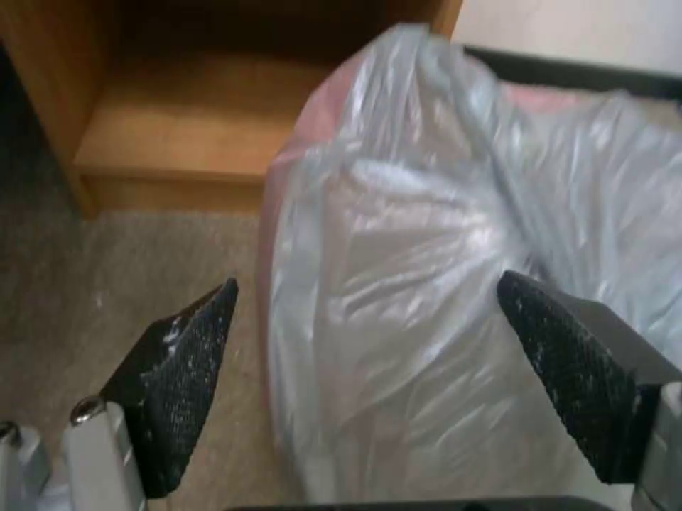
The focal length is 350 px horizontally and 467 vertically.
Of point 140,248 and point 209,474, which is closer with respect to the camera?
point 209,474

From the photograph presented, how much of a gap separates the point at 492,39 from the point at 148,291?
1.808 feet

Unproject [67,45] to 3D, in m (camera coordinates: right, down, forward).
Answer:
(-0.284, -0.168, 0.358)

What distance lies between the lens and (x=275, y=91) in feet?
1.61

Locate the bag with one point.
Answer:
[425,319]

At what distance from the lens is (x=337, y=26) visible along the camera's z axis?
1.932ft

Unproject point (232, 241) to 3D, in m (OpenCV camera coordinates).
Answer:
(-0.138, -0.018, 0.446)

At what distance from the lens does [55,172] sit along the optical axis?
1.441 feet

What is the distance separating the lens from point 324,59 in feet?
1.77

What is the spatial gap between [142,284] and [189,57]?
10.00 inches

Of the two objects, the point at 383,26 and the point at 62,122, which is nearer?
the point at 62,122

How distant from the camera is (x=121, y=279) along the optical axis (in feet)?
1.31

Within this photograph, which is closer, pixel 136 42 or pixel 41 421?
pixel 41 421

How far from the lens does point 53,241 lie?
0.40 m

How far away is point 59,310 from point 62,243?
0.07 metres

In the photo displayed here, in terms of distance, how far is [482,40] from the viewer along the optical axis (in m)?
0.53

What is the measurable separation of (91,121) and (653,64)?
0.86 m

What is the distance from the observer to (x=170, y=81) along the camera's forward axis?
461 millimetres
